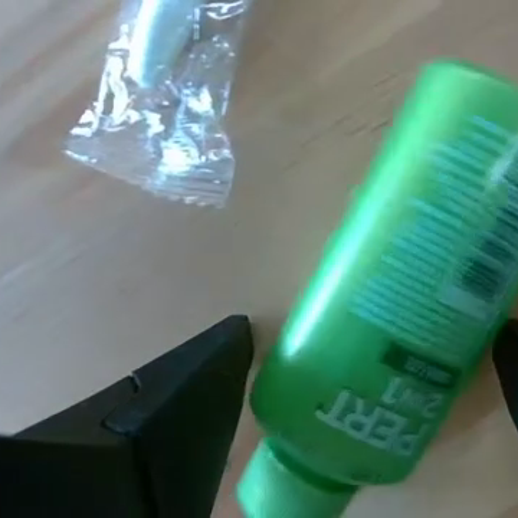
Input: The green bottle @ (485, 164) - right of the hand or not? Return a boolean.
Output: True
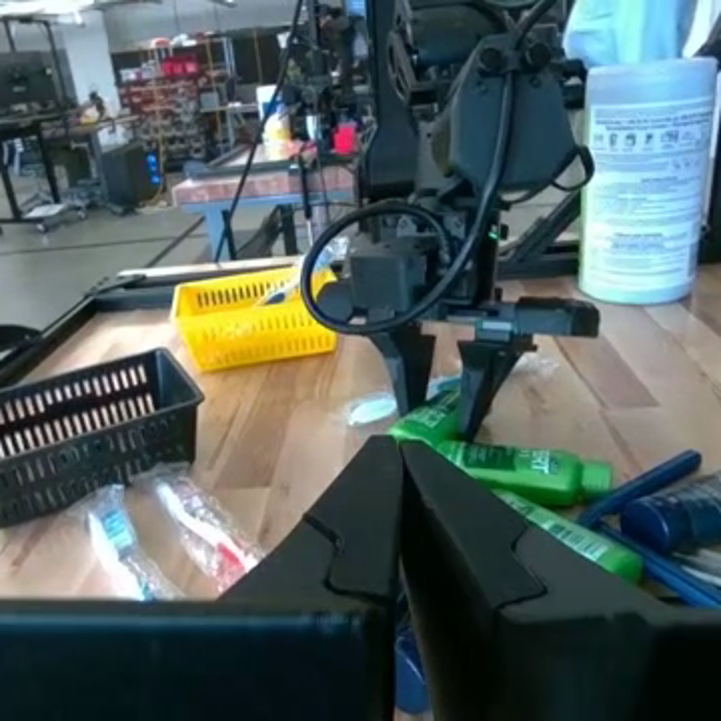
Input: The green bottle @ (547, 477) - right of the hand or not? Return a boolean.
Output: True
